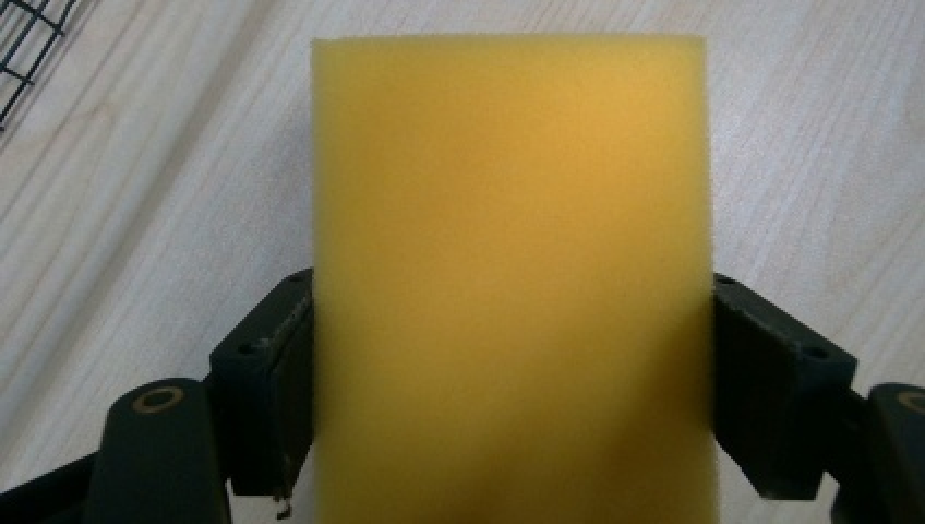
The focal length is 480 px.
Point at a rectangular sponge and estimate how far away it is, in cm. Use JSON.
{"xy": [511, 182], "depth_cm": 7.0}
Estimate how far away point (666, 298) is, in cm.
7.4
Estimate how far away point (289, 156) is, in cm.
11.2
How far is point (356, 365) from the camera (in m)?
0.075
